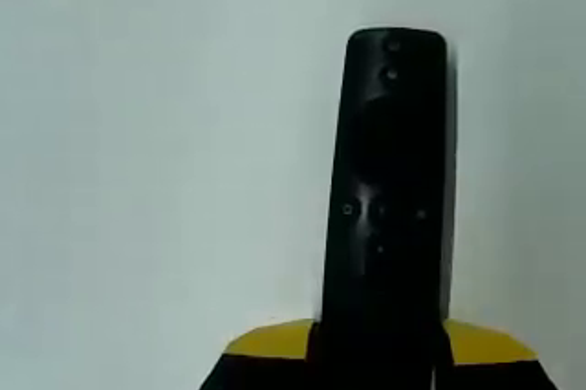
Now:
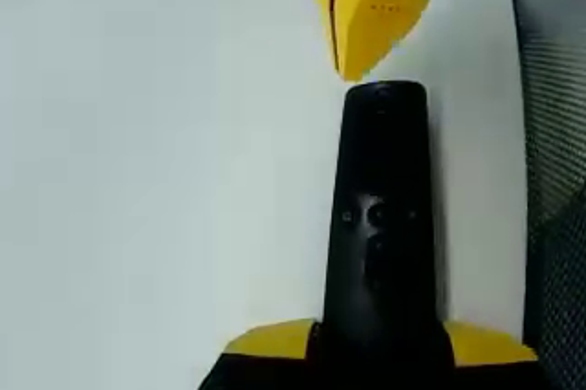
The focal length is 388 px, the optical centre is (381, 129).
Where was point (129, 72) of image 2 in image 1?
[234, 29]
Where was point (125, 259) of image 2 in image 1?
hidden
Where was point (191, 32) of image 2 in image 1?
out of view
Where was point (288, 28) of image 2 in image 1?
out of view
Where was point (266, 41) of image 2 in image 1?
out of view
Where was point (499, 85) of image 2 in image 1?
out of view
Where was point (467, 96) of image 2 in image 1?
out of view
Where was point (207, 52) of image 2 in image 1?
out of view
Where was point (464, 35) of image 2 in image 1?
out of view
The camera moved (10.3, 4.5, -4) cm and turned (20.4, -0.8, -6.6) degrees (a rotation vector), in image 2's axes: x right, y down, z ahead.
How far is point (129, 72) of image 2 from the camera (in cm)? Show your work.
Same point in image 1: (234, 29)
Lens distortion: too large to triangulate
Estimated depth ≈ 21.5 cm
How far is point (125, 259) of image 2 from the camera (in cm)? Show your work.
Same point in image 1: hidden, so can't triangulate
Estimated depth ≈ 14.1 cm
